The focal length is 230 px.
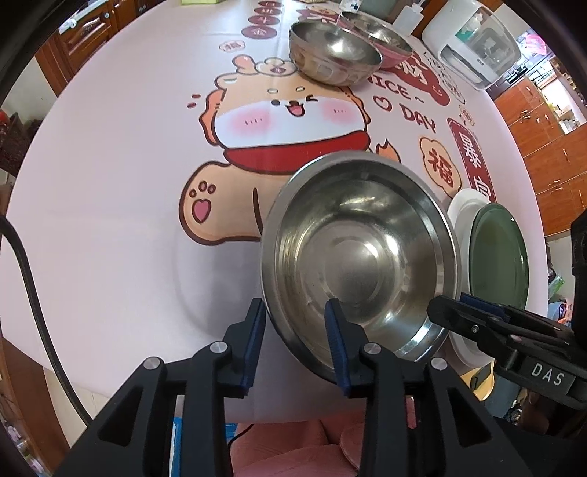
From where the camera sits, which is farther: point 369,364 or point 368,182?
point 368,182

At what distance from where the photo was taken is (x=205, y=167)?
16.4 cm

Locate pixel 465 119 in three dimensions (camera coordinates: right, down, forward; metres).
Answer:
(0.356, -0.265, 0.302)

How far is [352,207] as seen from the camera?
6.74 inches

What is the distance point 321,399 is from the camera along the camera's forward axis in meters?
0.15

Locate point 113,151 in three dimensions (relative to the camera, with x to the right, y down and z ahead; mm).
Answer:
(-167, -91, 147)

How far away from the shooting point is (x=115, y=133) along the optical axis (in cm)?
14.9

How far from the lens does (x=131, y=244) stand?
5.52 inches

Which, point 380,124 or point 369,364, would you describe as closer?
point 369,364

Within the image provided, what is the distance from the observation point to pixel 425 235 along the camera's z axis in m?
0.16

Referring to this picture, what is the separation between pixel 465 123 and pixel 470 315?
16.87 inches

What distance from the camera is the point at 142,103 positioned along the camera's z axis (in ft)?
0.53

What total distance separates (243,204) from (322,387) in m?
0.15

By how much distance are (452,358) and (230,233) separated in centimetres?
26.5

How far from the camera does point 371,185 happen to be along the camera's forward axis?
0.16 meters

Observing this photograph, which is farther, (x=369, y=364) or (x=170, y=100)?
(x=170, y=100)

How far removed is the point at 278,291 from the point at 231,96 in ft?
0.65
